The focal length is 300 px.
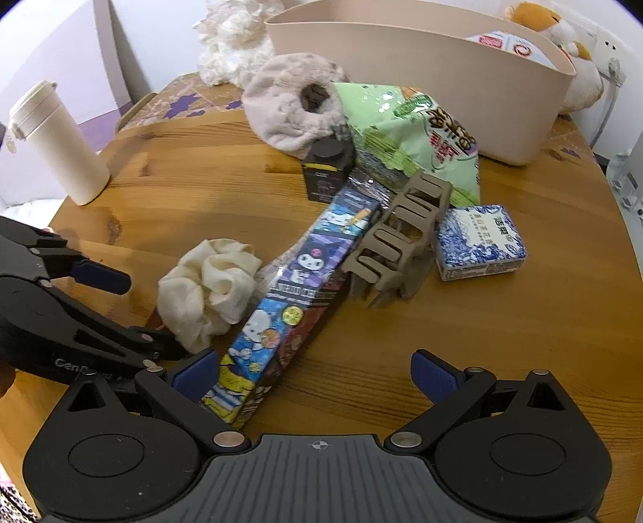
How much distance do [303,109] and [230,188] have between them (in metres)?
0.100

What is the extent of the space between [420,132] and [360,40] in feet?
0.352

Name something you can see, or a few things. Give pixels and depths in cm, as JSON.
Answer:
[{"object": "blue-and-white packet", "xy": [480, 241], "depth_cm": 17.3}, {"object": "green snack bag", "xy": [414, 133], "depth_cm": 15.8}, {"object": "black jar", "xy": [328, 169], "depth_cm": 19.9}, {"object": "fluffy pink pouch", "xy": [293, 109], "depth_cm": 19.9}, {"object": "beige bin", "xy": [426, 77], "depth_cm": 18.8}]

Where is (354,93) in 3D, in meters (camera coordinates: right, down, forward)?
(0.026, -0.134, 0.182)

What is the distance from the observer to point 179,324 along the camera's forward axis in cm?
15.7

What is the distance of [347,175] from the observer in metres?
0.201

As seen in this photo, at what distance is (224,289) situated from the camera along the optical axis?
0.540 feet

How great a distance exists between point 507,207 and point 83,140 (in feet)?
1.520

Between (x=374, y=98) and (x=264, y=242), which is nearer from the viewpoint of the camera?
(x=374, y=98)

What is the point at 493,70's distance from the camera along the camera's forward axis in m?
0.152

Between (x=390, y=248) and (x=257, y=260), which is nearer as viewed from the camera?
(x=390, y=248)

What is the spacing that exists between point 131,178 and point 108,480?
0.367m

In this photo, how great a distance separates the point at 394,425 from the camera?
0.497 ft

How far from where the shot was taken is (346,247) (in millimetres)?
157

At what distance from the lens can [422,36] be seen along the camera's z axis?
155 mm

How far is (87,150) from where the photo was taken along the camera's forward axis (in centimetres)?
26.4

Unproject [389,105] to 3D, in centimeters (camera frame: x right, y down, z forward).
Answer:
(4.7, -11.8, 17.2)

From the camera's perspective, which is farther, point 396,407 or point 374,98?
point 374,98
